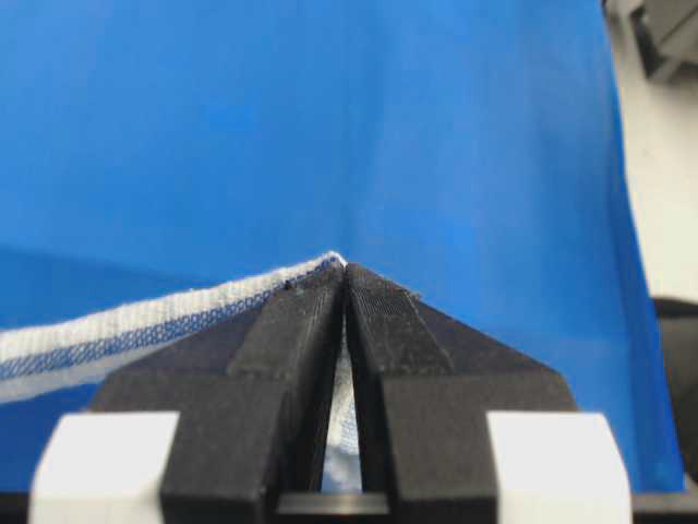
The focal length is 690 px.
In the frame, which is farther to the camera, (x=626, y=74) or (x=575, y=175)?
(x=626, y=74)

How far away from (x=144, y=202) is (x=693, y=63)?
1.872 m

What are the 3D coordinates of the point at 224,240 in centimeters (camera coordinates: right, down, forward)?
(-5.5, -0.8, 34.2)

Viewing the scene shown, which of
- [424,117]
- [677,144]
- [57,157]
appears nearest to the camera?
[57,157]

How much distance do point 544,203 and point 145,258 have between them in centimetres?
23.6

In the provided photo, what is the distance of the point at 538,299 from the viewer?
13.3 centimetres

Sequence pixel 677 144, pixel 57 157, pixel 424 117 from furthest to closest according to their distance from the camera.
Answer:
pixel 677 144 → pixel 424 117 → pixel 57 157

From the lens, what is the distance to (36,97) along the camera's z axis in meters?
0.340

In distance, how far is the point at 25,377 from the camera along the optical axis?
9.1cm

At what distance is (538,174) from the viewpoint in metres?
0.426

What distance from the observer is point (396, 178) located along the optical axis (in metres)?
0.391

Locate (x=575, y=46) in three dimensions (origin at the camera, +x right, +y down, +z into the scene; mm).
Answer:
(165, -146, 480)

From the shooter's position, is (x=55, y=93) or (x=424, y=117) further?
(x=424, y=117)

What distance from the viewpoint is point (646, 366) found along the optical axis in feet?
0.322

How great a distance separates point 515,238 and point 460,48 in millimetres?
135

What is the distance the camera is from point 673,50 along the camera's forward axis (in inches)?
66.38

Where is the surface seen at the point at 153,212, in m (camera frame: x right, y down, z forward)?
(-0.089, -0.022, 0.336)

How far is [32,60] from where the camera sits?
1.140 ft

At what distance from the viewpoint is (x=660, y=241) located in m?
1.535

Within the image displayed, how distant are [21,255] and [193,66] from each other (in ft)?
0.459

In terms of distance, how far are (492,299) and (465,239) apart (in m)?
0.241

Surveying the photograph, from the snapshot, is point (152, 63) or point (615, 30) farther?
point (615, 30)

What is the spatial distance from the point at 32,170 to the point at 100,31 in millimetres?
92
